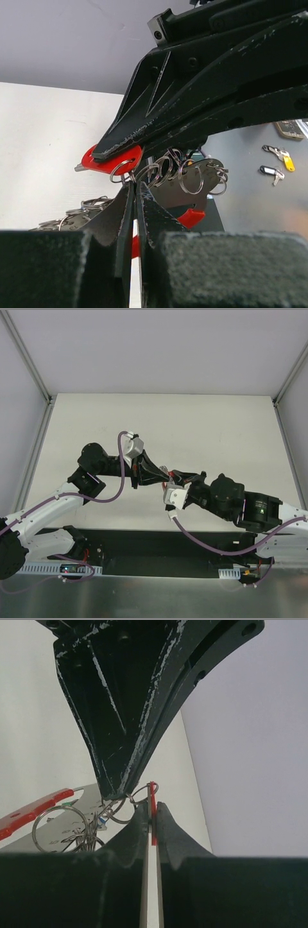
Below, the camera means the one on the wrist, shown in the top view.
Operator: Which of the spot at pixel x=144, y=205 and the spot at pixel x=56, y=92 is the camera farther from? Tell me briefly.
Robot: That's the spot at pixel x=56, y=92.
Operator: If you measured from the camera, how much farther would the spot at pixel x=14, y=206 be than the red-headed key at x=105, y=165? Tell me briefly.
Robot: The spot at pixel x=14, y=206 is farther by 0.273 metres.
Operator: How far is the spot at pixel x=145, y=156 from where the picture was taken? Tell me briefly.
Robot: Around 0.147 metres.
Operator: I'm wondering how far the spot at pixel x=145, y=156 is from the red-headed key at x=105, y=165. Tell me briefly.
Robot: Approximately 0.024 metres.
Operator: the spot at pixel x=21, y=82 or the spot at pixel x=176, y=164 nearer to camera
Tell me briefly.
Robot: Pretty sure it's the spot at pixel x=176, y=164.
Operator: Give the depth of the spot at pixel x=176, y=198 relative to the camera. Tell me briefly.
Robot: 0.172 metres.
